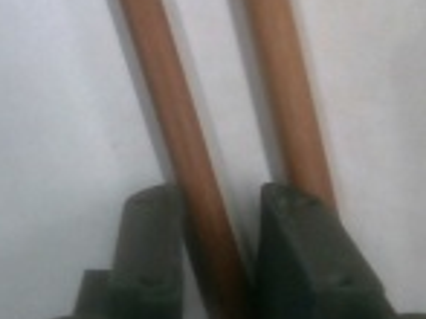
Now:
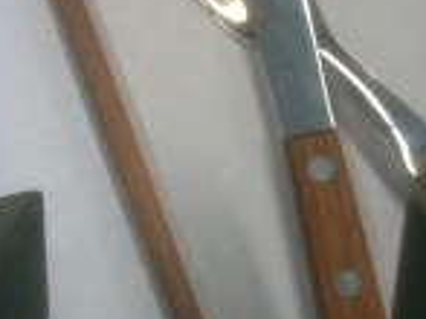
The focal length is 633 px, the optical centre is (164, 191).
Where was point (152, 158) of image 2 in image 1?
[296, 0]
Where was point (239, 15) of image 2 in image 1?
out of view
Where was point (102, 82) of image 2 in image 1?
out of view
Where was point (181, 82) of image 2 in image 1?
out of view
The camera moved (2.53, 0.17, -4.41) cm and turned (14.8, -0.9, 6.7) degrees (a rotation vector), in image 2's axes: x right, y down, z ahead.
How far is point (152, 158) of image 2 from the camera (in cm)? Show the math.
Same point in image 1: (296, 0)
Lens distortion: small
Corrected for the turn = (296, 0) rotated by (-14.8, 0.9, -6.7) degrees = (287, 154)
Parallax in x = 287 − 152 = 135 px
Pixels from centre = 287 − 164 = 123 px
Depth = (focal length × move right − pixels from centre × move ahead) / parallax = (633 × 2.53 − 123 × (-4.41)) / 135 = (1601.49 − (-542.43)) / 135 = 2143.92 / 135 = 15.9 cm
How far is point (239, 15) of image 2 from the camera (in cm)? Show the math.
Same point in image 1: out of view, so can't triangulate
Depth ≈ 16.5 cm
